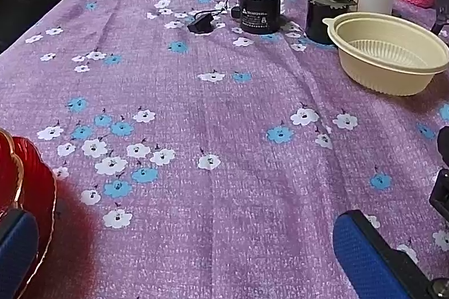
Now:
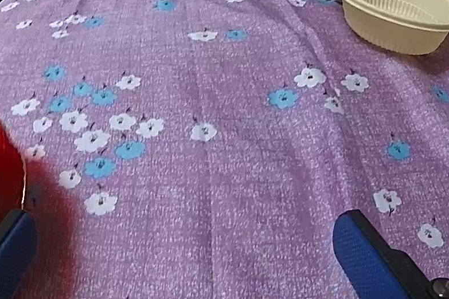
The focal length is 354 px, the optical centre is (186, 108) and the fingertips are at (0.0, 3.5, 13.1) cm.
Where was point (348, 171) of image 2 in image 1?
[332, 198]
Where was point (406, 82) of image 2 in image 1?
[392, 121]
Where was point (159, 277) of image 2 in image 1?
[166, 281]
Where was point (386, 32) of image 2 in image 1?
[375, 76]
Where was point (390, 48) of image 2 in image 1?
[380, 90]
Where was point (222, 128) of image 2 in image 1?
[225, 159]
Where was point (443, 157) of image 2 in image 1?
[422, 187]
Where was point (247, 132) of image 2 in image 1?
[246, 163]
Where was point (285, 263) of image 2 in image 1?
[275, 273]
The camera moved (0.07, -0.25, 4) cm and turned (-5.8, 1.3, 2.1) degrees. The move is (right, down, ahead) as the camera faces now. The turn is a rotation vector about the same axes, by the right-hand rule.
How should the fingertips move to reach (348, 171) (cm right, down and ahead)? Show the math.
In image 1: (332, 198)
Lens distortion: large, but it has little effect on this depth
Without the rotation = (332, 198) rotated by (5.8, -1.3, -2.1) degrees = (322, 155)
Shift in x = 322 - 348 = -26 px
Pixels from centre = 322 - 186 = 136 px
Depth = (focal length * move right - pixels from centre * move ahead) / shift = (354 * 0.07 - 136 * 4) / (-26) = (24.78 - 544) / (-26) = -519.22 / (-26) = 20.0 cm
Right of the camera: about 10.0 cm
Down from the camera: about 3.9 cm
Offset = (right, down, depth) - fingertips = (10.0, 3.9, 20.0) - (0.0, 3.5, 13.1) = (10.0, 0.4, 6.9) cm
Between the fingers? no
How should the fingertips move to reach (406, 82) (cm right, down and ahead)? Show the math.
In image 1: (392, 121)
Lens distortion: too large to triangulate
Depth: about 26.3 cm
Right of the camera: about 19.2 cm
Down from the camera: about -2.3 cm
Offset = (right, down, depth) - fingertips = (19.2, -2.3, 26.3) - (0.0, 3.5, 13.1) = (19.2, -5.8, 13.2) cm
Between the fingers? no
